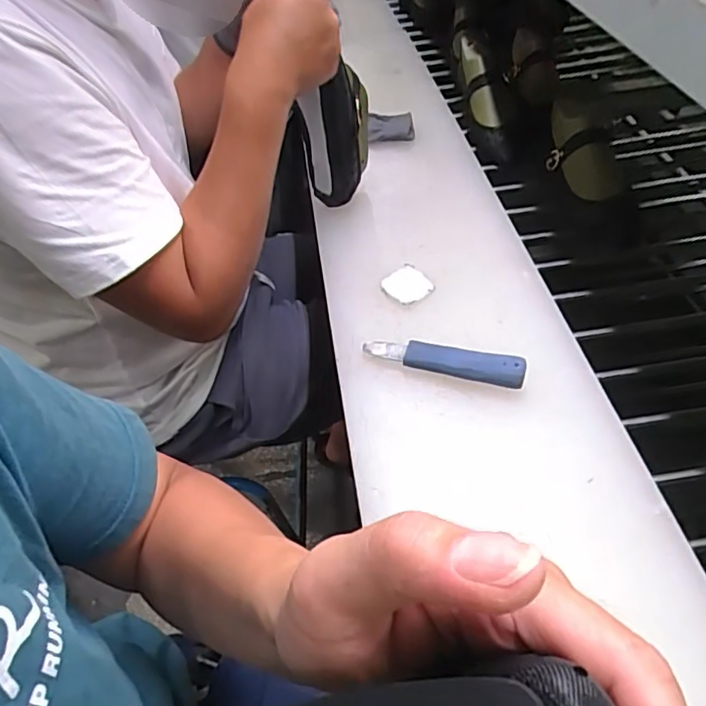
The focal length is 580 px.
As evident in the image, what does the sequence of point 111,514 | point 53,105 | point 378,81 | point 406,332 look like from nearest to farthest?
1. point 111,514
2. point 53,105
3. point 406,332
4. point 378,81

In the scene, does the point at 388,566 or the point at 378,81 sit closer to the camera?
the point at 388,566

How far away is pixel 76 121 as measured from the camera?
1.419 ft

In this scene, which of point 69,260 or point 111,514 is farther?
point 69,260

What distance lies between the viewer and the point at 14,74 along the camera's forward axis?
15.44 inches

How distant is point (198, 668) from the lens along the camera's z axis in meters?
0.49

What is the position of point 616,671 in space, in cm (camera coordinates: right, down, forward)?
(6.4, 7.7, 14.1)

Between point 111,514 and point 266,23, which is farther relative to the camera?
point 266,23

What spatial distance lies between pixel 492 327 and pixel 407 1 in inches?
46.08

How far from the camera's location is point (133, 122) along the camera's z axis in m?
0.51

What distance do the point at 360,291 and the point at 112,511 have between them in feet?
1.29

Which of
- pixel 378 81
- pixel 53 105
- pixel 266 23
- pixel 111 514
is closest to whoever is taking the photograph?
pixel 111 514

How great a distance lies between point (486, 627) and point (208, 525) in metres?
0.21

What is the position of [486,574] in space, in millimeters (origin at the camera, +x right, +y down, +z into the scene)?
(31, 52, 137)

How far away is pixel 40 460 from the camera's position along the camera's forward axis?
291 mm

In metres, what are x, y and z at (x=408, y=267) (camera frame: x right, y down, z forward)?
(0.065, -0.099, 0.677)

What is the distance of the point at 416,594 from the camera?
146 millimetres

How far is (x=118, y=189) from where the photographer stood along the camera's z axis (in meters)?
0.47

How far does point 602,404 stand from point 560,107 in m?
0.54

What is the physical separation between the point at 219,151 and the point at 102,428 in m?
0.29

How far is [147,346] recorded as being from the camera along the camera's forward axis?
2.211ft

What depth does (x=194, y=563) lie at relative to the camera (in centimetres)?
31.7

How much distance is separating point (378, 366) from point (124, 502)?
11.78 inches
